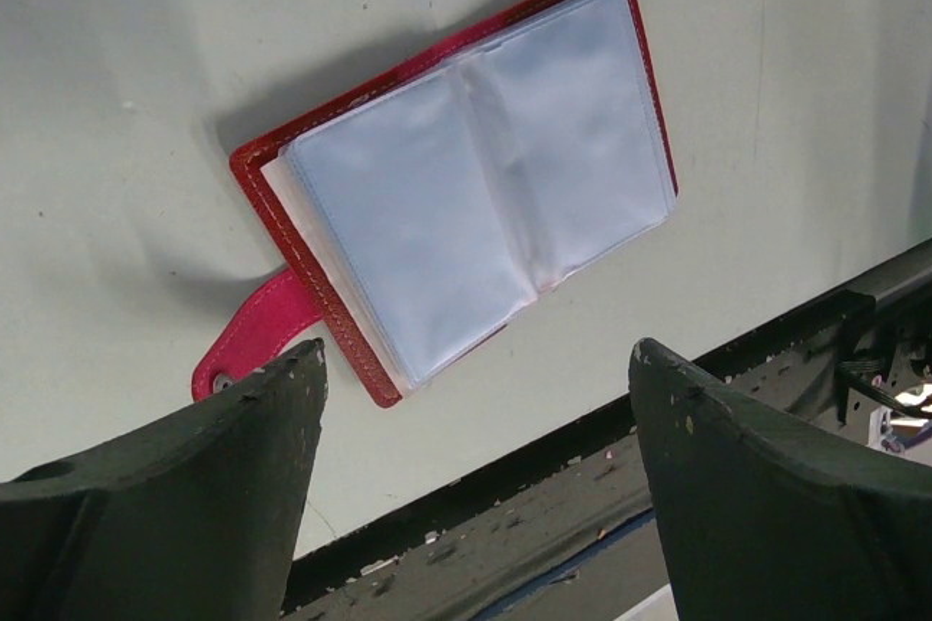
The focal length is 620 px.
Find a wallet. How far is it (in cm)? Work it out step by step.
Location: (454, 185)
Opposite edges: (300, 283), (656, 96)
Apparent span = √((656 - 300)² + (283 - 96)²) = 402 px
Actual span ≈ 14.8 cm
Distance = focal length · actual span / apparent span = 620 · 14.8 / 402 = 22.8 cm
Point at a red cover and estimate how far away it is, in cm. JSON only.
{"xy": [255, 153], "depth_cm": 17.9}
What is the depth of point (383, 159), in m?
0.195
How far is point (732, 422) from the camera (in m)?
0.092
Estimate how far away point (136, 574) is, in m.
0.068
